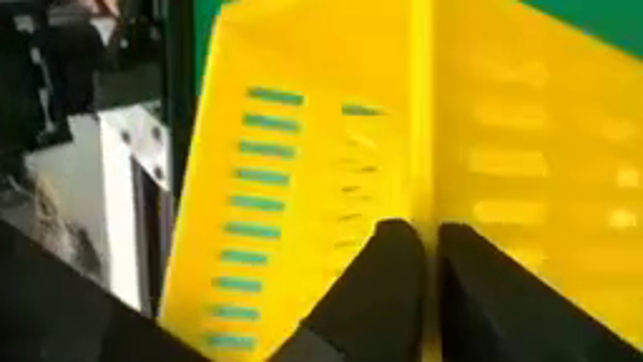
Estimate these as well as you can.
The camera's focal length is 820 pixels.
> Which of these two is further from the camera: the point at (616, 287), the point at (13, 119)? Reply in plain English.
I think the point at (13, 119).
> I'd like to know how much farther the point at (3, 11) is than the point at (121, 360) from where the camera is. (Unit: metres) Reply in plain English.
0.279 m behind.
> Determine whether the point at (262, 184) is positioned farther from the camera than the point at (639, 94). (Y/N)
Y.
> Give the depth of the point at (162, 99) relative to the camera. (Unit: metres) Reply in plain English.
It's 0.528 m away.
